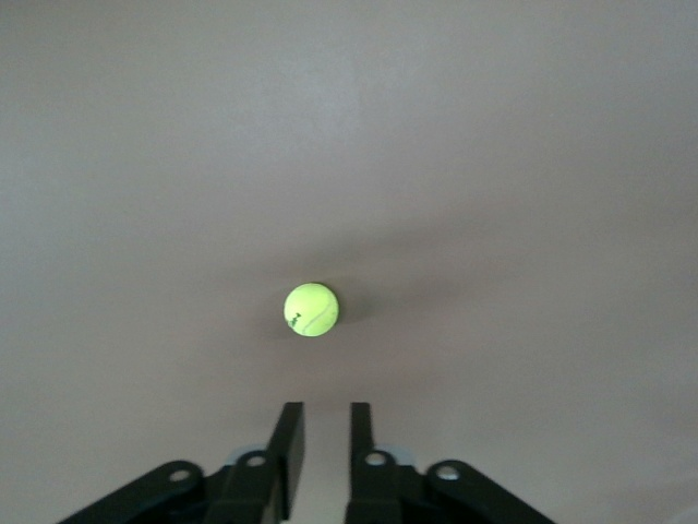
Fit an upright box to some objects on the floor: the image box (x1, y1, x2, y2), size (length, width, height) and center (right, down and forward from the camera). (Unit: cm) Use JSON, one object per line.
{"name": "yellow tennis ball", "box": [284, 283, 339, 336], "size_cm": [6.3, 5.7, 5.7], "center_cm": [-4.6, 5.4, 53.3]}

